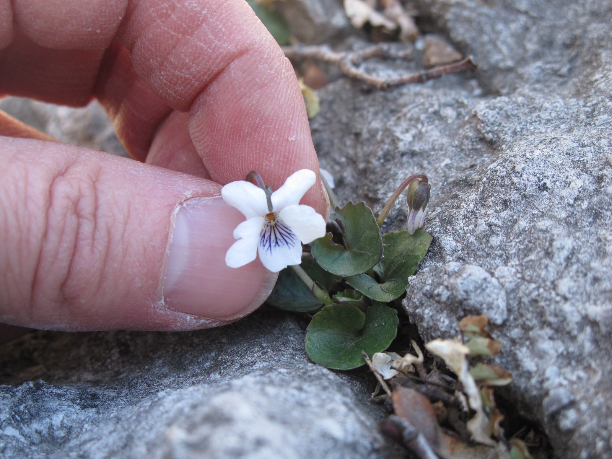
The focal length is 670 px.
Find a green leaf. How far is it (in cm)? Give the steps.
Pixel: (349, 335)
Endpoints: (306, 347), (396, 320)
Apparent span = sqrt((396 - 306)**2 + (347 - 320)**2) = 94 px
Physical span ~ 1.3 cm
Distance from the camera = focal length * physical span / apparent span = 670 * 1.3 / 94 = 9.3 cm
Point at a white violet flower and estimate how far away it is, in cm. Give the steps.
Pixel: (272, 223)
Endpoints: (228, 266), (315, 179)
Apparent span = sqrt((315 - 228)**2 + (266 - 179)**2) = 123 px
Physical span ~ 1.6 cm
Distance from the camera = focal length * physical span / apparent span = 670 * 1.6 / 123 = 8.7 cm
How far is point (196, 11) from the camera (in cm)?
9.8
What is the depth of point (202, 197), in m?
0.092
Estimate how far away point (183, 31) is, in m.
0.099
